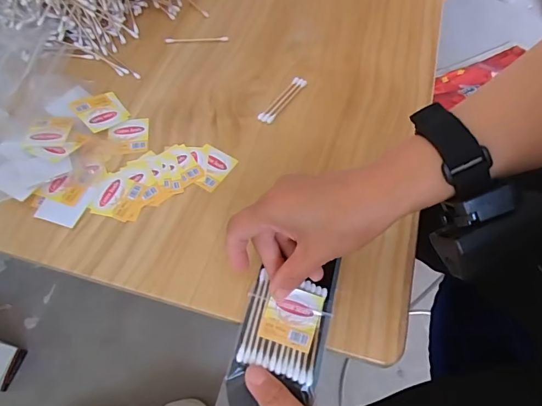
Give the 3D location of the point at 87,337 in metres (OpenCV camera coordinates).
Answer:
(-0.384, 0.281, 0.854)

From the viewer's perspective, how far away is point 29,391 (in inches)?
30.97

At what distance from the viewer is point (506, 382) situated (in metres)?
0.342

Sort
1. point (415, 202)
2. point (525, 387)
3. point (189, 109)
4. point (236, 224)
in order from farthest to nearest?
point (189, 109), point (525, 387), point (236, 224), point (415, 202)

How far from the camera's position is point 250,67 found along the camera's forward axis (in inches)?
17.86

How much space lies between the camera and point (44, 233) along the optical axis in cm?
34.8

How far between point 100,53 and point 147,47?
53 mm

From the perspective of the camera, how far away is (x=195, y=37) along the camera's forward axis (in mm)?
485

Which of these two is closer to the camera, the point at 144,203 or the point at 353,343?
the point at 353,343

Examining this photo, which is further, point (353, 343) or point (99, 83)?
point (99, 83)

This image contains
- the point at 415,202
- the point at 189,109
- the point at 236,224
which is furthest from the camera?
the point at 189,109

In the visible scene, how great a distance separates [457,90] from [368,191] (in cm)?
108.8

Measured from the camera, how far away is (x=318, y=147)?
0.393m

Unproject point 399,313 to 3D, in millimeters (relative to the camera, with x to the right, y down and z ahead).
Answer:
(98, 84, 311)

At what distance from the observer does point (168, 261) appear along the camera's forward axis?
13.13 inches

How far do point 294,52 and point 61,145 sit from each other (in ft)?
0.889

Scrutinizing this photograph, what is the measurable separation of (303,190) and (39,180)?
0.241m

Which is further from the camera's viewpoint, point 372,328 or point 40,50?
point 40,50

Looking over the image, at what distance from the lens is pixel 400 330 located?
0.305m

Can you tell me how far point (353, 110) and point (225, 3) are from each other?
0.763ft

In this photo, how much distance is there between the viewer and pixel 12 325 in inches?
33.48

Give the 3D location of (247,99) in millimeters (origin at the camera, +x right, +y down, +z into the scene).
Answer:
(-25, -110, 430)

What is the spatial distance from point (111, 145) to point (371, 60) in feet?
0.981
